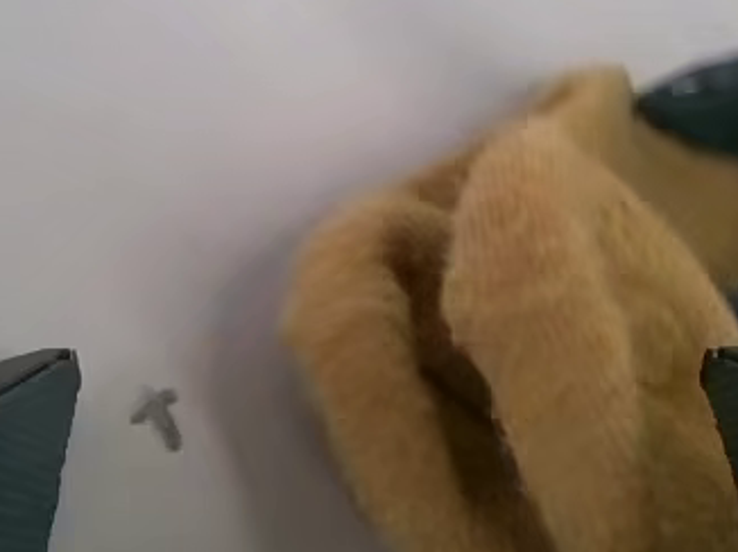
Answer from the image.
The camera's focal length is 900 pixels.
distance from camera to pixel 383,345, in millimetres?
I'd estimate 110 millimetres.
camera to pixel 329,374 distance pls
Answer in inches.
4.3 inches.
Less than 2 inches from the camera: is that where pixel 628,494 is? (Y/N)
N
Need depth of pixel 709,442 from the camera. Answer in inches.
4.0 inches from the camera.
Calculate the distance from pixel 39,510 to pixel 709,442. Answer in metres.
Best guess: 0.072 metres.
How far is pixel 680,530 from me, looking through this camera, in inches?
Roughly 3.7 inches from the viewpoint.
